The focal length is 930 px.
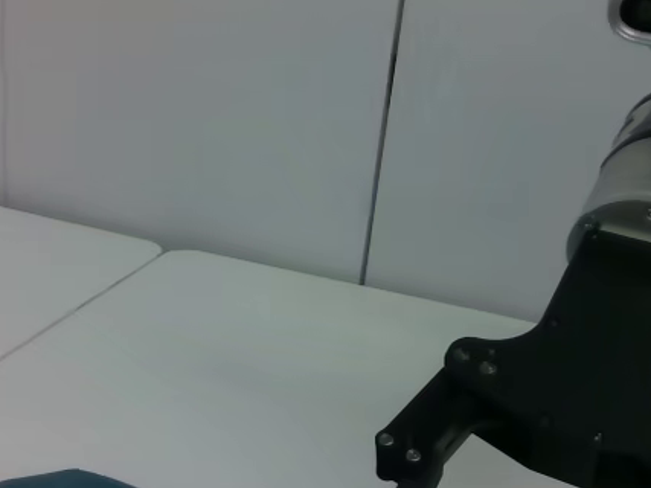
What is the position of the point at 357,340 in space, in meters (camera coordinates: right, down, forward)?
(0.026, 0.078, 0.750)

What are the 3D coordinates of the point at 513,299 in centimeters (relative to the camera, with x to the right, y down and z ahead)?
(17.0, 5.1, 85.9)

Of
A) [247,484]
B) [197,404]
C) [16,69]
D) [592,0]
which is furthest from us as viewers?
[16,69]

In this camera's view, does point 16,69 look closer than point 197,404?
No

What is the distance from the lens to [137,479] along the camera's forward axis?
52.0 cm

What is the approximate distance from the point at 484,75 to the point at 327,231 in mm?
200

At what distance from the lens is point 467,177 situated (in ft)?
2.745

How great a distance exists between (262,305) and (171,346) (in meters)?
0.121

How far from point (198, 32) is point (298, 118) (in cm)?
12.0

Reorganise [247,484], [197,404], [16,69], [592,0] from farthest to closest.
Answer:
[16,69] > [592,0] > [197,404] > [247,484]

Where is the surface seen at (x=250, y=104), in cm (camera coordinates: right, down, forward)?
(-6.9, -12.9, 86.7)

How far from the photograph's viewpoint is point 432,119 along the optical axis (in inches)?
32.66

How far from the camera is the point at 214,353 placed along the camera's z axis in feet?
2.271

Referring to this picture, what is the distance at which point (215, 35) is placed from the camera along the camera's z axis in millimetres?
857

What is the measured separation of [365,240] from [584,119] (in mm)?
217

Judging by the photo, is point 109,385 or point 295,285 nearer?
point 109,385

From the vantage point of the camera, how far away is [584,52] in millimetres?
783

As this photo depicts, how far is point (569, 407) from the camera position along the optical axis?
0.327 metres

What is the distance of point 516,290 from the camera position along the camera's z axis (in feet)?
2.811

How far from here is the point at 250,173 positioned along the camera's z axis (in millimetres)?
887

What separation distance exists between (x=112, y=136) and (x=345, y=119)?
237 millimetres

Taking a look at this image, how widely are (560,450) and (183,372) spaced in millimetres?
375

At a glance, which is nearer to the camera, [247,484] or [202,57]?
[247,484]
